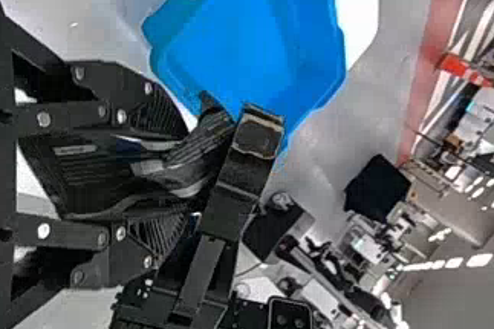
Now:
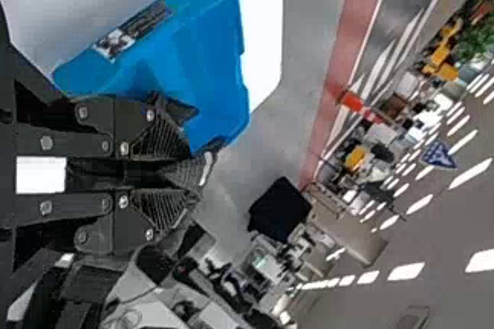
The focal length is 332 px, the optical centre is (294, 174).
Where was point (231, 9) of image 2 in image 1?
out of view
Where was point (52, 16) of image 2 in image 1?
out of view
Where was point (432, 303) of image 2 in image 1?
out of view
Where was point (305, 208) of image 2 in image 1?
[403, 186]
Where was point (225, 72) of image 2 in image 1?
[318, 15]
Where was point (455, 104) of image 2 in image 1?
out of view
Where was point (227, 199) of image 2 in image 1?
[323, 178]
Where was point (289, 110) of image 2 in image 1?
[383, 82]
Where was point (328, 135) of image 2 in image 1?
[425, 106]
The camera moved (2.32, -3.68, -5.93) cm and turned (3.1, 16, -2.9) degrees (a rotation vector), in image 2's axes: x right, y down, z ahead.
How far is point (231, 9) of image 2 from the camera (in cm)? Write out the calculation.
Match in image 1: out of view, so can't triangulate
Estimated depth ≈ 39.8 cm
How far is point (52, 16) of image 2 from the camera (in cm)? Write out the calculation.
Match in image 1: out of view, so can't triangulate
Estimated depth ≈ 31.1 cm
